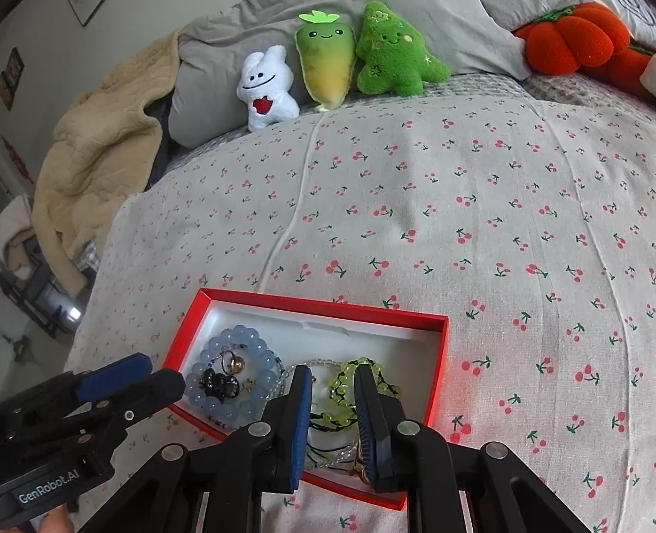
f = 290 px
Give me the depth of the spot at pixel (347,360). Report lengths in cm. ~15.3 centimetres
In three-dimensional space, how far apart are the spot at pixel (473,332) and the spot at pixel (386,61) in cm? ~44.7 centimetres
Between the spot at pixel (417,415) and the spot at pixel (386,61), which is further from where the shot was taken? The spot at pixel (386,61)
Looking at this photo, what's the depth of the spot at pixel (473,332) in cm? ~16.4 centimetres
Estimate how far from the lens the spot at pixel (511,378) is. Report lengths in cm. ~13.8 centimetres
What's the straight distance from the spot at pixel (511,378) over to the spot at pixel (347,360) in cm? ~10.0 centimetres
